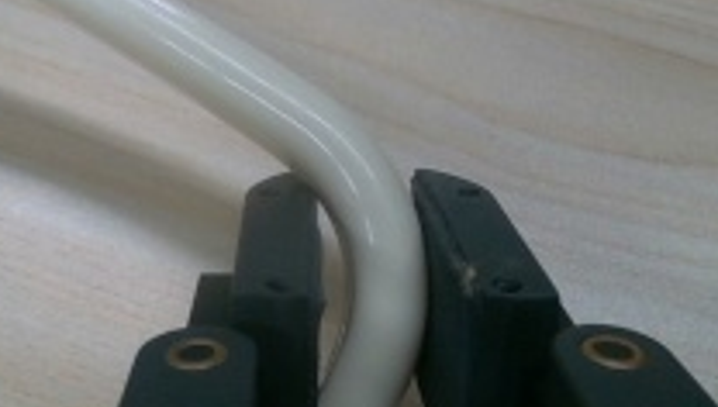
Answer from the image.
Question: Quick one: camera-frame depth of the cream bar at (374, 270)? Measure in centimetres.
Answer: 8.6 cm

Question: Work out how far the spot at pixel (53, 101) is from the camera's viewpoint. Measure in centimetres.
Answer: 14.0 cm

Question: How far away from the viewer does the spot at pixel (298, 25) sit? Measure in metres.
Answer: 0.147 m

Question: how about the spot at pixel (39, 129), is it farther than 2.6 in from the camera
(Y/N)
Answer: Y

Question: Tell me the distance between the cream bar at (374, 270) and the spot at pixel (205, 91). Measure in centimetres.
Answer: 2.9 cm

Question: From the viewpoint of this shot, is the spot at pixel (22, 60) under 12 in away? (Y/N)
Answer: Y

